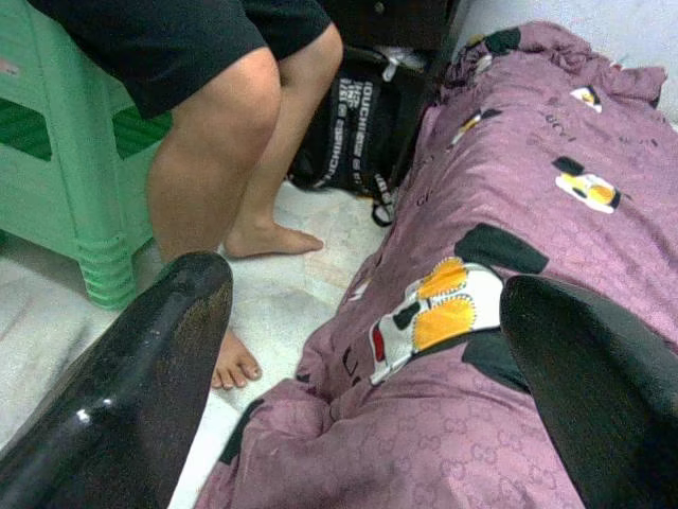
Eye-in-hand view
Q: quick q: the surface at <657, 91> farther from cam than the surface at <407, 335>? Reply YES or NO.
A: YES
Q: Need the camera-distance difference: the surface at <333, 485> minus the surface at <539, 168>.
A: -13.8 inches
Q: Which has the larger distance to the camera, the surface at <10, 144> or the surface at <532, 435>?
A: The surface at <10, 144>
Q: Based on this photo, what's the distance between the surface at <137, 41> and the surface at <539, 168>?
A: 23.6 inches
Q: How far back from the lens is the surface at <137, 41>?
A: 18.3 inches
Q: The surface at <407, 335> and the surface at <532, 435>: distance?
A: 7.0 inches
